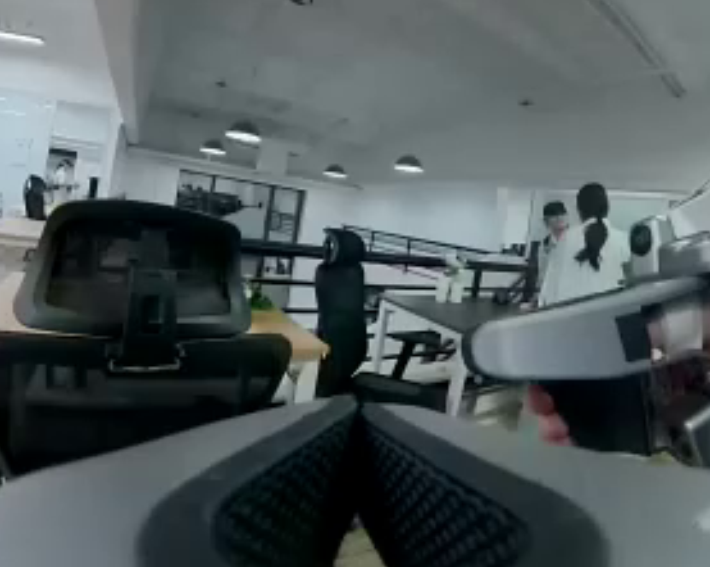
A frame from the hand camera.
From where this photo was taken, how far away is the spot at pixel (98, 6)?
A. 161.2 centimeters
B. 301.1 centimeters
A
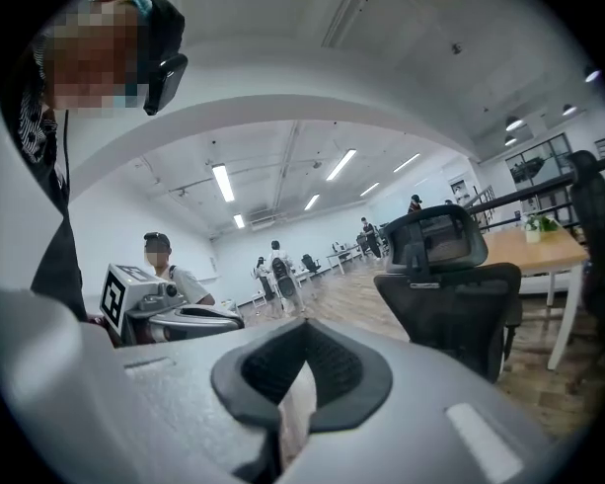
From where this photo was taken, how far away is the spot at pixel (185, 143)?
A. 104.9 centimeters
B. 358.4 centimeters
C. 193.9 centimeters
C
